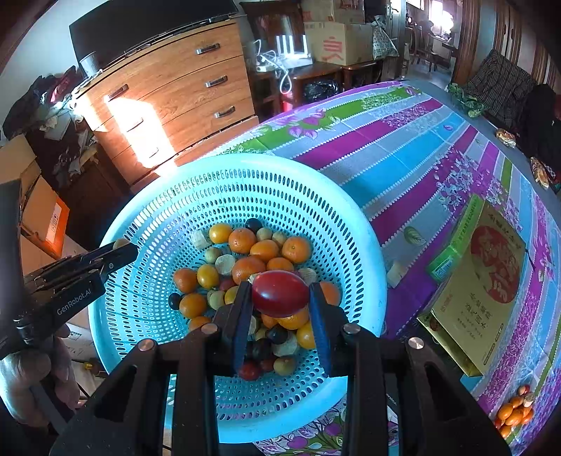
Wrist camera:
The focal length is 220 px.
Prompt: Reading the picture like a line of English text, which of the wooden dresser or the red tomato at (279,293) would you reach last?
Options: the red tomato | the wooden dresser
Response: the red tomato

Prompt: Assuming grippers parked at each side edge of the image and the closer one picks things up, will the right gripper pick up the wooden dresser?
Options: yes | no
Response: no

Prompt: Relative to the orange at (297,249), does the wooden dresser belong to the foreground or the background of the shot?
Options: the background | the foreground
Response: the background

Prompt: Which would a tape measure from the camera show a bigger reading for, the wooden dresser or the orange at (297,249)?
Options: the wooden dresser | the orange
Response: the wooden dresser

